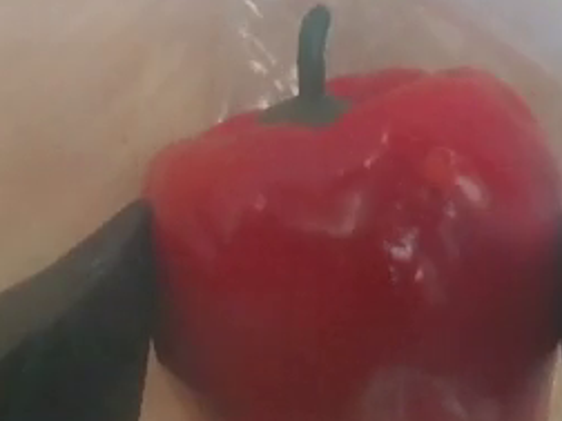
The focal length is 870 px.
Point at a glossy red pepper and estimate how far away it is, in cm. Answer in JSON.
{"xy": [355, 235], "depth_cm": 12.1}
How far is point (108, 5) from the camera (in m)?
0.187
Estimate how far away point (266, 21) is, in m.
0.197
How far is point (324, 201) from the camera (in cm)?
12.2
